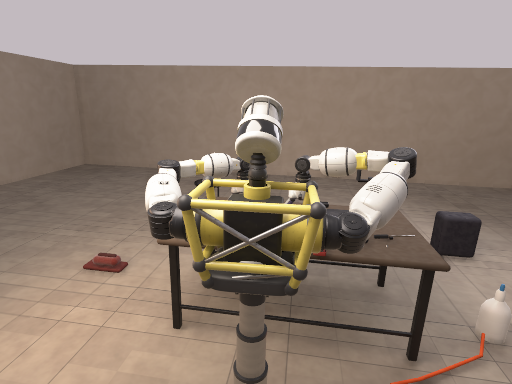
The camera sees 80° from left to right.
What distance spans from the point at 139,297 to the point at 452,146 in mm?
7306

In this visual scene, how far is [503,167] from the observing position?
697.4cm

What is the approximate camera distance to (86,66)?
785.3 centimetres

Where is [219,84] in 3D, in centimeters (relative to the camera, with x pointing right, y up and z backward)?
(-89.3, 262.9, -746.0)

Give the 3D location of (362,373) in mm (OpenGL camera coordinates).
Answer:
(701, -1195, -2008)

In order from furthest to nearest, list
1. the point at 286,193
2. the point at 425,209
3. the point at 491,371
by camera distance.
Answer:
the point at 286,193 > the point at 425,209 > the point at 491,371

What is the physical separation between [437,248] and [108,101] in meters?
8.053

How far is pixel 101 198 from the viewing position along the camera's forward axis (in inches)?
217.52

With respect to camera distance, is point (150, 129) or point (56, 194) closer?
point (56, 194)

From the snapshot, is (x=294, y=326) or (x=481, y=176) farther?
(x=481, y=176)

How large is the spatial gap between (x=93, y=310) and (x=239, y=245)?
2.166 metres

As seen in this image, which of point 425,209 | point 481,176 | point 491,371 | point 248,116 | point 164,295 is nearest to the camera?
point 248,116

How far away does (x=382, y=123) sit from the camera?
7124 millimetres

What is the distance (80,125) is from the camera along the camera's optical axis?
8.305 meters

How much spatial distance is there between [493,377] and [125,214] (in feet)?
15.145

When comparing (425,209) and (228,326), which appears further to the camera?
(425,209)

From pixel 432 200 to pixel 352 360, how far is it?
484.2 centimetres

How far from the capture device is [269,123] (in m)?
1.095

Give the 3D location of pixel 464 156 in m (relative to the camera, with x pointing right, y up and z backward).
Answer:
(4.812, 0.819, -7.039)

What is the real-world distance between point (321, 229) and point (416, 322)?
147.6 cm

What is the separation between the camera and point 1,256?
3.385 metres

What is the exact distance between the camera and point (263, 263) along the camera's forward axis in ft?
3.604

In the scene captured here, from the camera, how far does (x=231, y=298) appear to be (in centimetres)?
275.4
